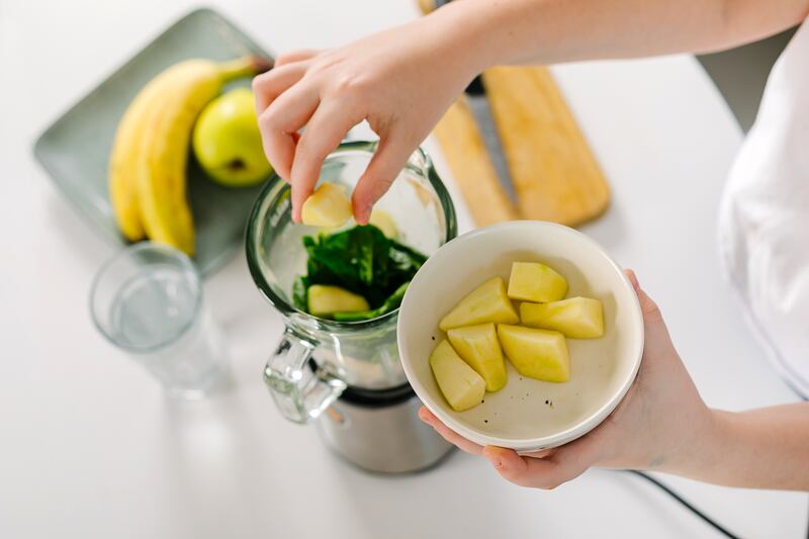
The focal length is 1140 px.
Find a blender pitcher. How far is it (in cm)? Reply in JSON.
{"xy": [349, 348], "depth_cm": 78.2}
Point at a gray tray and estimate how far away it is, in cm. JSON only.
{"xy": [102, 116], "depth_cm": 107.9}
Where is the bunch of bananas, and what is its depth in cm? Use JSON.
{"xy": [164, 150], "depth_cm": 99.9}
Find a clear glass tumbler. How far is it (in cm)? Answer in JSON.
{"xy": [161, 318], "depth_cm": 97.3}
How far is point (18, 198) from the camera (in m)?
1.06
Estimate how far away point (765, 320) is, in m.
0.90
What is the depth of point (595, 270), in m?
0.71
